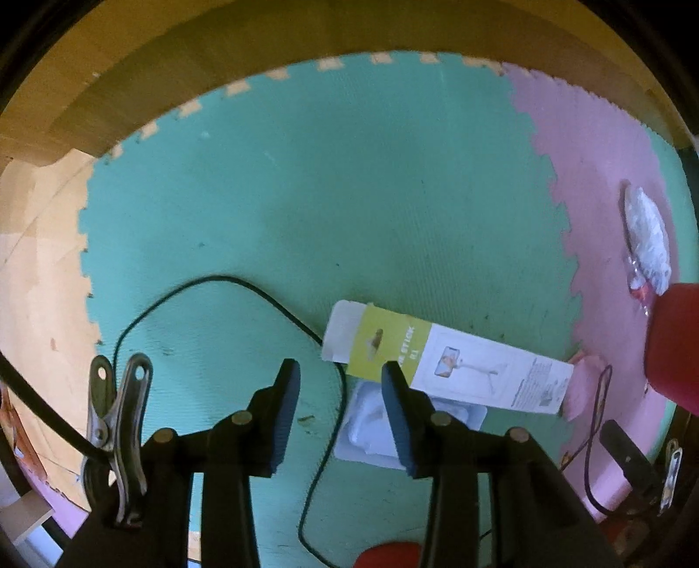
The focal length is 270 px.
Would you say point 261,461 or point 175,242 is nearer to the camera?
point 261,461

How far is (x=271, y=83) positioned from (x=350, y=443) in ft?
1.167

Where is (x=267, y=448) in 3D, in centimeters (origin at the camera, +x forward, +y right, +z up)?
(7.1, -2.2, -4.6)

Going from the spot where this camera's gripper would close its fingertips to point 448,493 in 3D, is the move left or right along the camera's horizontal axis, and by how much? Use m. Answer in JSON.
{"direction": "right", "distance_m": 0.027}

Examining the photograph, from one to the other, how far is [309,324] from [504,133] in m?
0.281

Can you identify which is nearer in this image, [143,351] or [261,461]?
[261,461]

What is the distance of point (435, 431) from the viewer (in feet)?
0.240

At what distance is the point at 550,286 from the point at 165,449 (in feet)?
1.036

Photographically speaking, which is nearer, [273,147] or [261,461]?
[261,461]

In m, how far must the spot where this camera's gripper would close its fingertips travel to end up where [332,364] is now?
0.089

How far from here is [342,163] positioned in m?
0.209

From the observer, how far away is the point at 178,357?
0.219 m

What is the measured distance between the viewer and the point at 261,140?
0.209 m

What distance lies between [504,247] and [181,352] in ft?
1.039

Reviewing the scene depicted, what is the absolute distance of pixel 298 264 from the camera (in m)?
0.213

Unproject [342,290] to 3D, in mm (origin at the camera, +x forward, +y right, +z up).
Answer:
(214, 3, 6)

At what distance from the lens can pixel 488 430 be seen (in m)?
0.219

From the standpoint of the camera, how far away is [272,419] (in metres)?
0.082

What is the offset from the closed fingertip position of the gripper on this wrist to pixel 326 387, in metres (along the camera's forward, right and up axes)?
(0.087, -0.010, -0.041)

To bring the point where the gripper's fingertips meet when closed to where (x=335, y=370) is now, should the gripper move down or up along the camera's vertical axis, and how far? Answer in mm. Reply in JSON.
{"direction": "down", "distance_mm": 25}

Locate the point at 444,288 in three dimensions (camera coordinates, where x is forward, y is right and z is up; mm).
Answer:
(213, 89, 8)

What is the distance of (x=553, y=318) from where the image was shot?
0.700ft

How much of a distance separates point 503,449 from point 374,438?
0.156 m

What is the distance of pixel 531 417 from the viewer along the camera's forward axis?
21.9 cm

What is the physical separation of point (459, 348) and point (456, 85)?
0.273m
